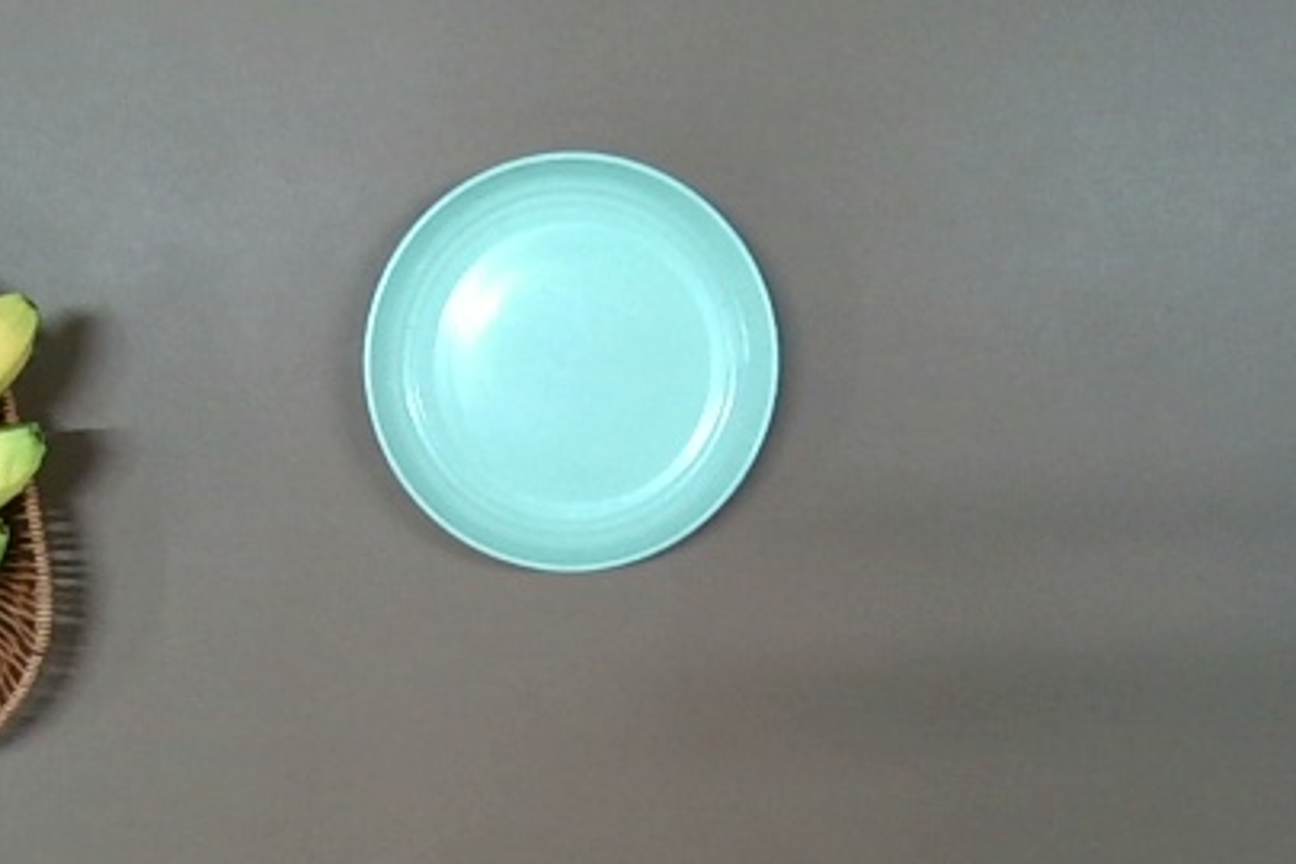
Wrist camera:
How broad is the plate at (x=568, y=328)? 19.7 cm
